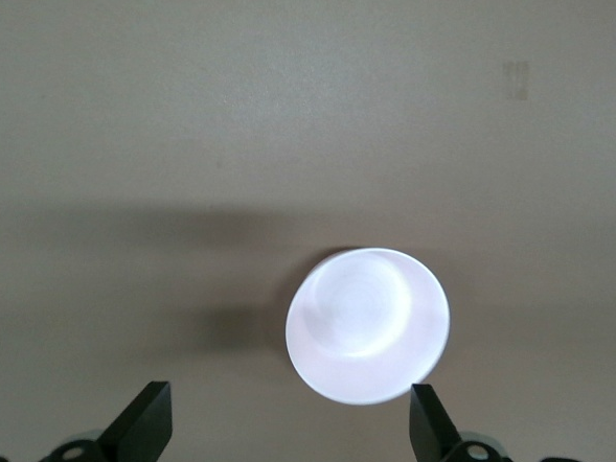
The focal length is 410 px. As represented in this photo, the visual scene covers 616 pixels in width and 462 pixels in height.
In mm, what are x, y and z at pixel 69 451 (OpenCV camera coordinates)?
(-61, 56, 103)

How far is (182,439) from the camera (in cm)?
33.6

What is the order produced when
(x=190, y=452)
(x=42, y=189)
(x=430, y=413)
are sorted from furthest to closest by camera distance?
(x=190, y=452)
(x=42, y=189)
(x=430, y=413)

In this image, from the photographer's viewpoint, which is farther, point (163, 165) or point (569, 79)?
point (569, 79)

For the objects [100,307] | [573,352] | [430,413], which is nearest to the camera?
[430,413]

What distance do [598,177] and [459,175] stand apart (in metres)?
0.125

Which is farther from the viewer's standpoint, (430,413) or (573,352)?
(573,352)

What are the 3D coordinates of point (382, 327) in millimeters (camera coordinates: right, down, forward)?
(62, 81, 336)

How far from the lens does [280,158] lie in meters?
0.301

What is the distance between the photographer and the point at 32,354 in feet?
1.010

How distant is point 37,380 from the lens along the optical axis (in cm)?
31.2

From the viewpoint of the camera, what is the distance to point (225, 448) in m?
0.342

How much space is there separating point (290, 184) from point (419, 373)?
0.582 ft

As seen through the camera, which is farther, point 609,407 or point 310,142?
point 609,407

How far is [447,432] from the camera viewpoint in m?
0.113

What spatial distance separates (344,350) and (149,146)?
0.720 ft

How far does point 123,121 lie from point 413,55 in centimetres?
21.3

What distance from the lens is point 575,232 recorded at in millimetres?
341

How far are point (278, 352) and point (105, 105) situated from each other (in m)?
0.225

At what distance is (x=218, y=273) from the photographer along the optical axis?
31.2 centimetres

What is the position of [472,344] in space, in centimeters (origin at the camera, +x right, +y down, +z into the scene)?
(14.5, 10.0, 35.1)

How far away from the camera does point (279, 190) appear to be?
305 mm

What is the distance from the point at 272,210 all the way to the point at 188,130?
8.2 centimetres
